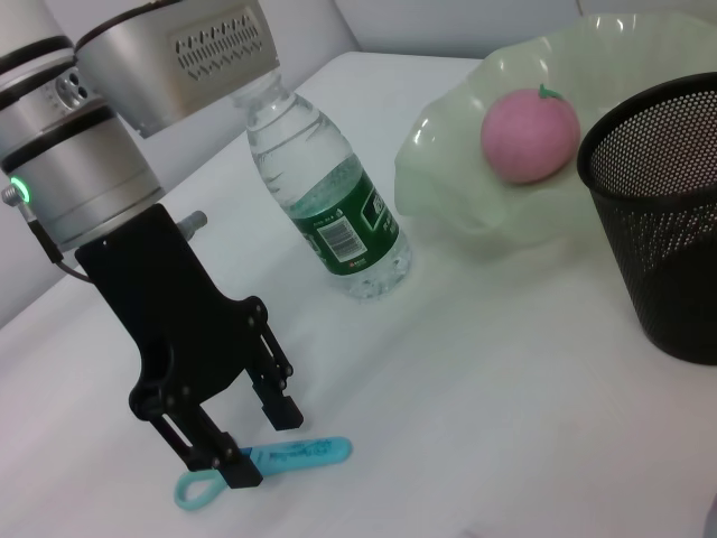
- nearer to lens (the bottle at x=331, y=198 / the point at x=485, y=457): point at x=485, y=457
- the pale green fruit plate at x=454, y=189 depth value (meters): 0.490
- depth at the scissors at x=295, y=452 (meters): 0.392
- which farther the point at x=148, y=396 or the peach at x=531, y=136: peach at x=531, y=136
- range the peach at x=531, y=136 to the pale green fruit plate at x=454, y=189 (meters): 0.071
